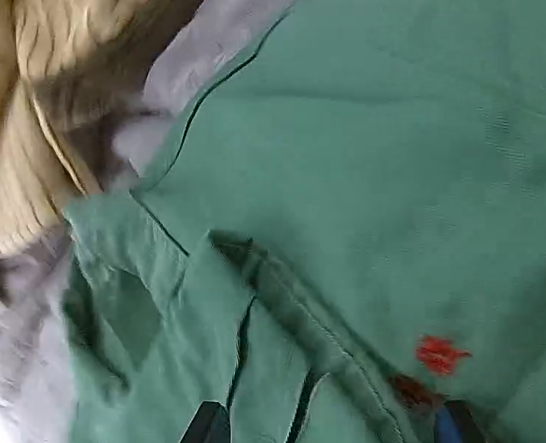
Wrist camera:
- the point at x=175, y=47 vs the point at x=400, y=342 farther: The point at x=175, y=47.
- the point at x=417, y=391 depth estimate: 112 millimetres.
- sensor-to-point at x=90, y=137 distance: 292 millimetres.
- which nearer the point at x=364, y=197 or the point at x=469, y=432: The point at x=469, y=432.
